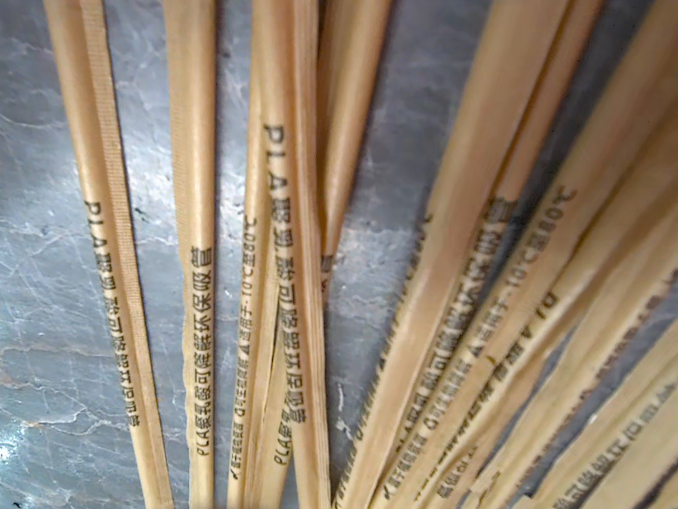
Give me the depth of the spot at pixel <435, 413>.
about 15.0 cm
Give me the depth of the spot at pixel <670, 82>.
about 10.0 cm
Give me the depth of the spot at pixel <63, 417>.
about 17.7 cm
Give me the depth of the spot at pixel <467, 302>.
about 12.8 cm
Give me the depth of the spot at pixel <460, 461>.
about 16.2 cm
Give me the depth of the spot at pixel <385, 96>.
about 10.7 cm
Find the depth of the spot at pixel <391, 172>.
about 11.6 cm
